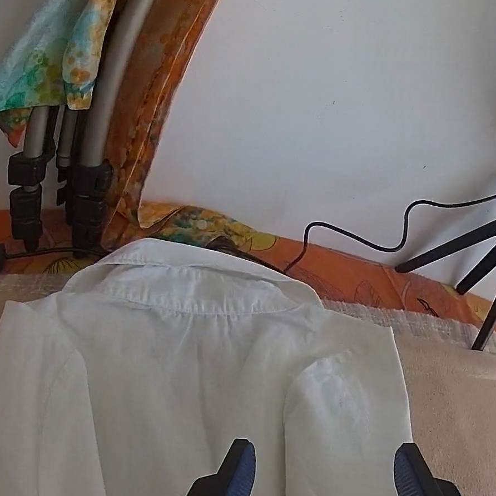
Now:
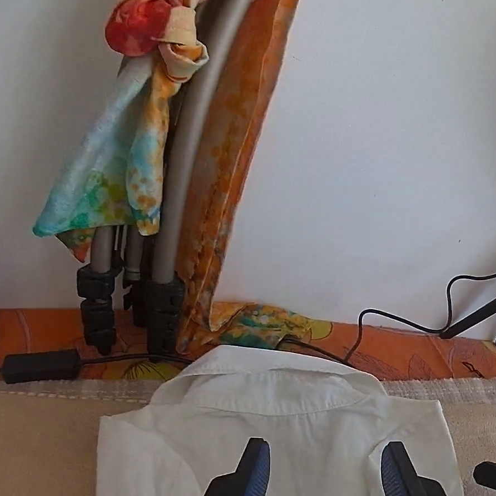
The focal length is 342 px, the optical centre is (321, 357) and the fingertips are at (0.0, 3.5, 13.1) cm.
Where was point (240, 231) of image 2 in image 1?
[181, 125]
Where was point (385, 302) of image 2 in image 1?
[334, 215]
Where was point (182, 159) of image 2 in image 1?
[123, 38]
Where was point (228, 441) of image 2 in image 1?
[133, 335]
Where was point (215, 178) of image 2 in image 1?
[159, 63]
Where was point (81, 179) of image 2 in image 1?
[22, 57]
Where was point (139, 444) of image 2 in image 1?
[33, 327]
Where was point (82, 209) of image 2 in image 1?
[20, 88]
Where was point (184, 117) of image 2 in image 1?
out of view
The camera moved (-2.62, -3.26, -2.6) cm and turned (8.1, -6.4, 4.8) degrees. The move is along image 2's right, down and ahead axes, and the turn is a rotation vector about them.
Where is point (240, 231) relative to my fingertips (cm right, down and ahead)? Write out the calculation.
In image 1: (181, 125)
Lens distortion: too large to triangulate
Depth by eye ~ 25.1 cm
Right of the camera ~ -6.4 cm
Down from the camera ~ -9.9 cm
Offset = (right, down, depth) - fingertips = (-6.4, -9.9, 25.1) - (0.0, 3.5, 13.1) = (-6.4, -13.4, 12.0) cm
Would closing now pinch that exact spot? no
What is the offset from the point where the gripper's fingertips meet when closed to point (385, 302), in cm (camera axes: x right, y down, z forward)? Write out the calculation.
In image 1: (334, 215)
Lens distortion: too large to triangulate
Depth by eye ~ 35.9 cm
Right of the camera ~ 6.9 cm
Down from the camera ~ -5.9 cm
Offset = (right, down, depth) - fingertips = (6.9, -5.9, 35.9) - (0.0, 3.5, 13.1) = (6.9, -9.4, 22.8) cm
Would closing now pinch that exact spot? no
